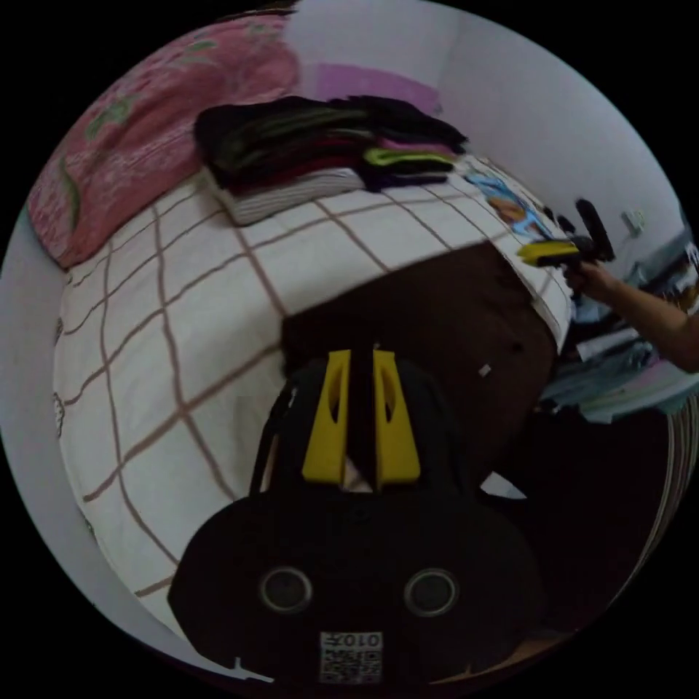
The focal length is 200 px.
What depth does the camera see the spot at (480, 254) at (centimeters)?
44.7
When you look at this photo, can you tell me which of the two, the spot at (435, 366) or the spot at (381, 231), is positioned farther away from the camera that took it?
spot at (381, 231)
Roughly how far is the spot at (228, 348) from the spot at (480, 254) in the actual scene (centimeters)?
62.6
Distance of the spot at (228, 348) from the lens (centimeters)?
29.5
